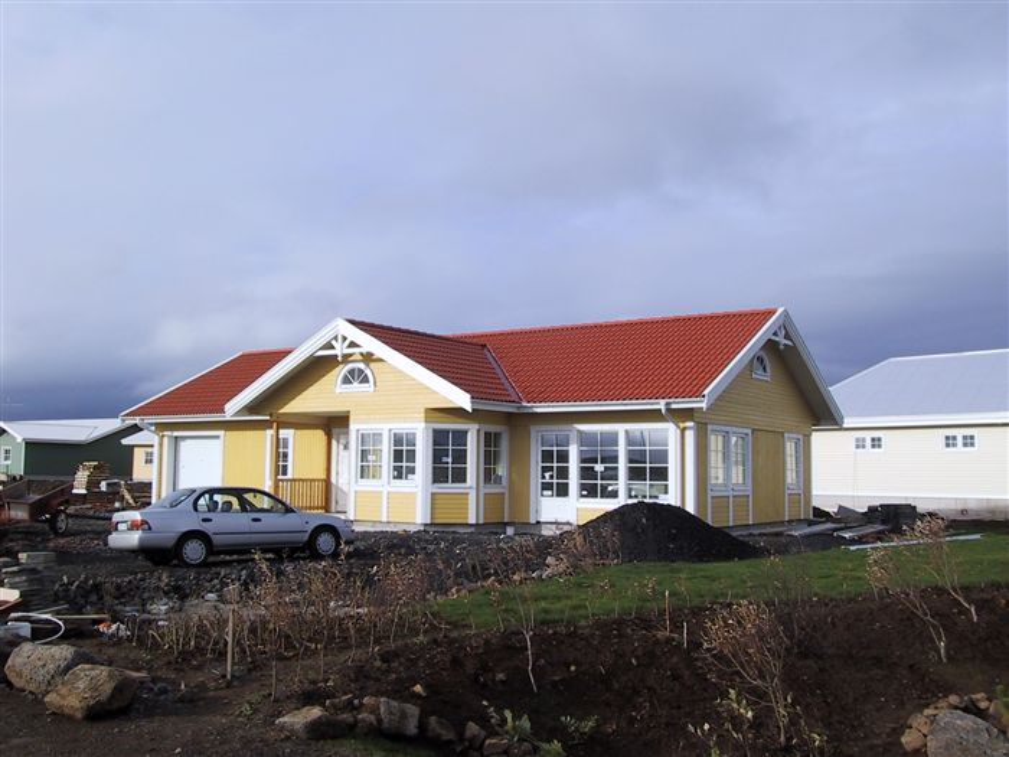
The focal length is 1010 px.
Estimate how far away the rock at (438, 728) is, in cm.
714.5
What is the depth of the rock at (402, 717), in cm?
698.8
